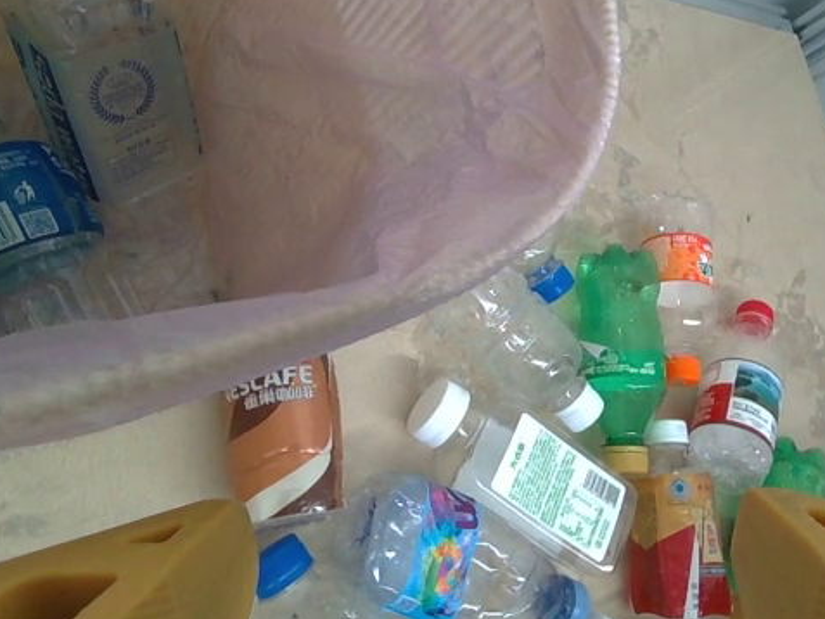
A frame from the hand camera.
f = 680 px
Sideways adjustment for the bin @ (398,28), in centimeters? left by 2.8 cm
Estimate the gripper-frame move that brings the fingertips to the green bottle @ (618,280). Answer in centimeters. right by 9.3 cm, down by 14.4 cm, forward by 36.4 cm
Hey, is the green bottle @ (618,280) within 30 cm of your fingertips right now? no
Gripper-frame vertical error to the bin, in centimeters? up by 4.9 cm
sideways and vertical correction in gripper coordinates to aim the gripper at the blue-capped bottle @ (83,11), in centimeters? left by 15.9 cm, up by 5.0 cm
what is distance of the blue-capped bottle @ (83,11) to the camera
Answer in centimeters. 26.2 cm
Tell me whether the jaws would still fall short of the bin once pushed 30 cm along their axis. no
